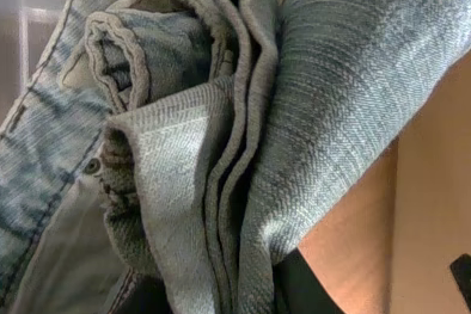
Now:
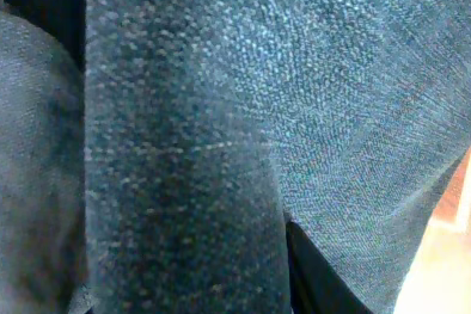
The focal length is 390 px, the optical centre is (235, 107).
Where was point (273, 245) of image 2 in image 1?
moved
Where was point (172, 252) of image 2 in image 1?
moved
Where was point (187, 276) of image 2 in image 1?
moved
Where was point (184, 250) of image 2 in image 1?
moved
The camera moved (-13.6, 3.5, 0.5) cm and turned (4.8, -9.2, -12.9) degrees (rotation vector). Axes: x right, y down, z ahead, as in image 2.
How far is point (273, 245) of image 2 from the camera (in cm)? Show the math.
In image 1: it moved, so can't triangulate
Depth by eye ~ 7.3 cm
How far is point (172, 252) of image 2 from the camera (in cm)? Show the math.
In image 1: it moved, so can't triangulate
Depth by eye ~ 6.6 cm
